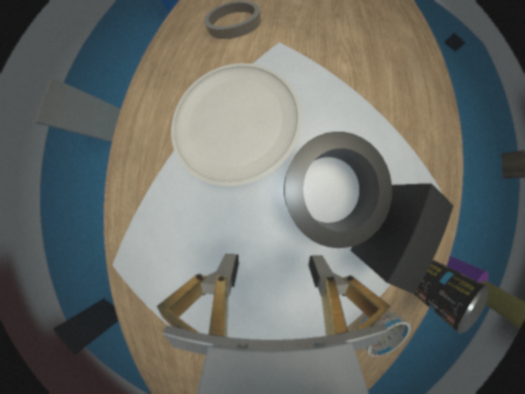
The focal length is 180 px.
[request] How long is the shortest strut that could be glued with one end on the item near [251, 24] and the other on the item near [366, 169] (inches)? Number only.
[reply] 8.3
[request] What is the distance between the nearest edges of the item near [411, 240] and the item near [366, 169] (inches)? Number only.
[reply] 0.2
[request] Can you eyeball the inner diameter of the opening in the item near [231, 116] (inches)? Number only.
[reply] 6.0
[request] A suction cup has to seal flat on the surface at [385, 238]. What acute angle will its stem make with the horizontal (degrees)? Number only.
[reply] 0
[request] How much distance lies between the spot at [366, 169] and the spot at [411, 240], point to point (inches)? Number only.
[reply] 3.3
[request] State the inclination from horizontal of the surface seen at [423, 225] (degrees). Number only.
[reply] 1
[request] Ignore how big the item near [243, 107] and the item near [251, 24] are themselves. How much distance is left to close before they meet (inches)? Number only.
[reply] 2.8
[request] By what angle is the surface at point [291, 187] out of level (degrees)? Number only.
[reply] 0
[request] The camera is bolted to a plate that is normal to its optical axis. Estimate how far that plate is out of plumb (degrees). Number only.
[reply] 84
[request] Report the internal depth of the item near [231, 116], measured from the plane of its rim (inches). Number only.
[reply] 0.4
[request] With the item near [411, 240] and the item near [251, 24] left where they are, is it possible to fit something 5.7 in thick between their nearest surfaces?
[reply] yep
